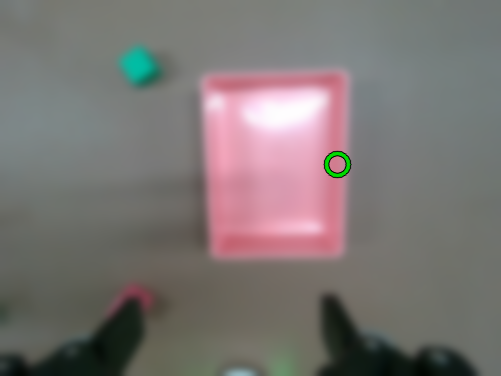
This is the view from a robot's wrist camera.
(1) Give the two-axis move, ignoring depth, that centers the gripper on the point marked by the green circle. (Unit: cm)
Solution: 16.8 centimetres to the right / 6.0 centimetres up.
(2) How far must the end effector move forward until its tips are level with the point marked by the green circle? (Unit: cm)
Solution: 38.9 centimetres.
